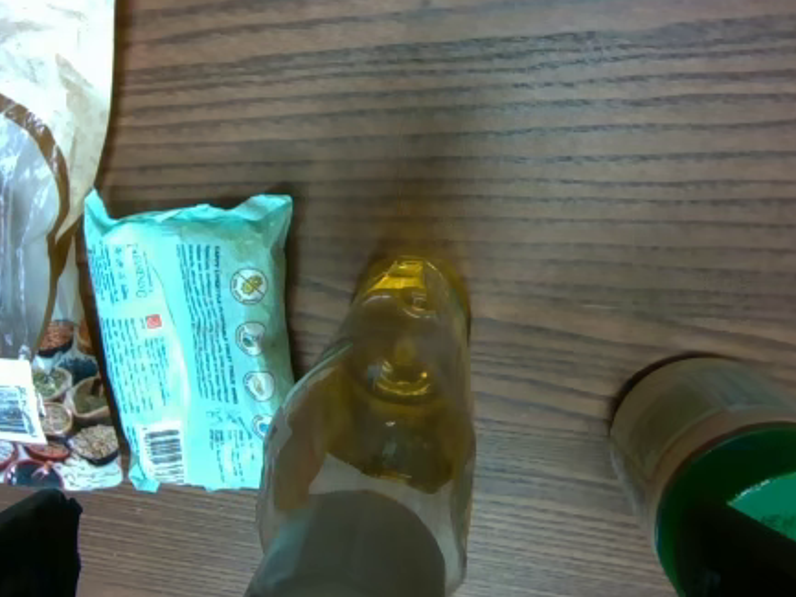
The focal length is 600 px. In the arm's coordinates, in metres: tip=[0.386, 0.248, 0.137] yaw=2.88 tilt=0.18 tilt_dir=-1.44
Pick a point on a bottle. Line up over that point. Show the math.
Bottle: pixel (370, 438)
Going straight down, the gripper lands at: (390, 526)
Offset right in the picture ~ -0.004 m
Offset up in the picture ~ 0.008 m
Picture right, in the arm's axes = (cos(yaw), sin(yaw)) = (cos(2.88), sin(2.88)) = (-0.966, 0.259)
Picture up, in the arm's axes = (-sin(yaw), cos(yaw)) = (-0.259, -0.966)
Move = offset right * picture right + offset up * picture up = -0.004 * (-0.966, 0.259) + 0.008 * (-0.259, -0.966) = (0.002, -0.009) m
Target = tip + move = (0.386, 0.248) + (0.002, -0.009) = (0.388, 0.239) m
Distance to move = sqrt(0.002**2 + (-0.009)**2) = 0.009 m
Already lined up (within 0.02 m)? 0.009 < 0.02, so yes
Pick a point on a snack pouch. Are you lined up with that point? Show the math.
Snack pouch: pixel (186, 263)
Going straight down, the gripper lands at: (390, 526)
Offset right in the picture ~ -0.080 m
Offset up in the picture ~ 0.019 m
Picture right, in the arm's axes = (cos(yaw), sin(yaw)) = (cos(2.88), sin(2.88)) = (-0.966, 0.259)
Picture up, in the arm's axes = (-sin(yaw), cos(yaw)) = (-0.259, -0.966)
Move = offset right * picture right + offset up * picture up = -0.080 * (-0.966, 0.259) + 0.019 * (-0.259, -0.966) = (0.072, -0.039) m
Target = tip + move = (0.386, 0.248) + (0.072, -0.039) = (0.458, 0.209) m
Distance to move = sqrt(0.072**2 + (-0.039)**2) = 0.082 m
Lined up (within 0.02 m)? 0.082 >= 0.02, so no
